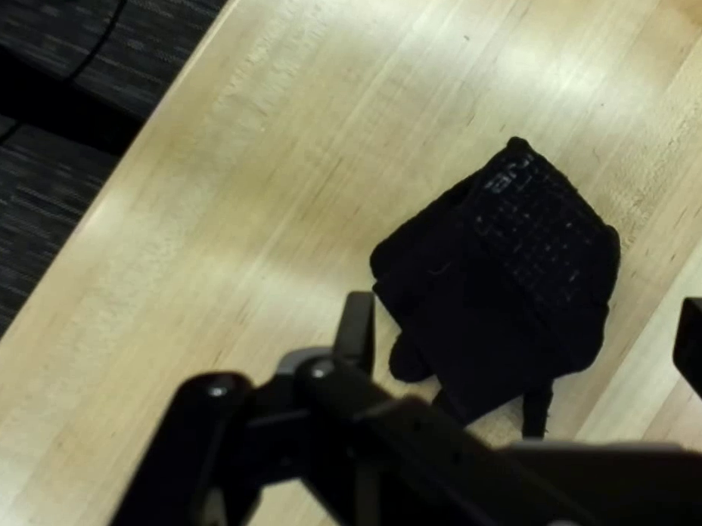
Planning a pinch grasp on the black folded glove near x=502, y=306: how wide is it? A rough figure will do. Reply in plain English.
About 102 mm across.
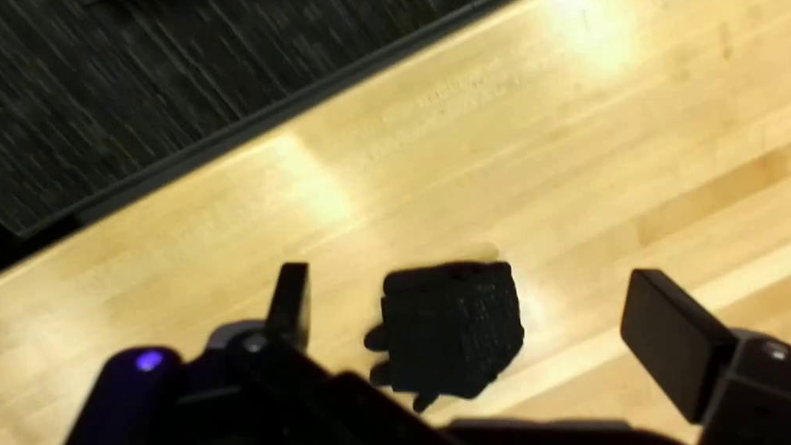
Planning a pinch grasp on the folded black glove near x=451, y=330: how wide is it? A rough figure will do. Reply in plain English.
About 117 mm across.
